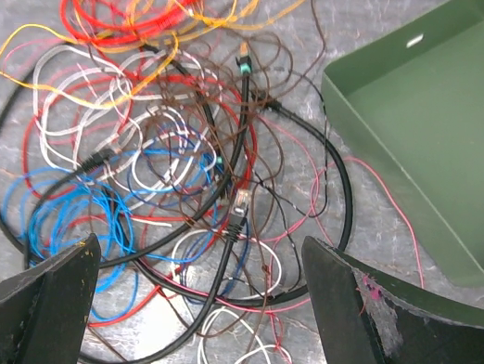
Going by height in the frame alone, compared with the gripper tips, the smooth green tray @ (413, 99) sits higher.
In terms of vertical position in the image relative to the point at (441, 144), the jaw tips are further down.
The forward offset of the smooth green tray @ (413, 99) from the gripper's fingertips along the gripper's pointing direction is 20 centimeters.
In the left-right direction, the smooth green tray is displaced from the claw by 19 centimeters right.
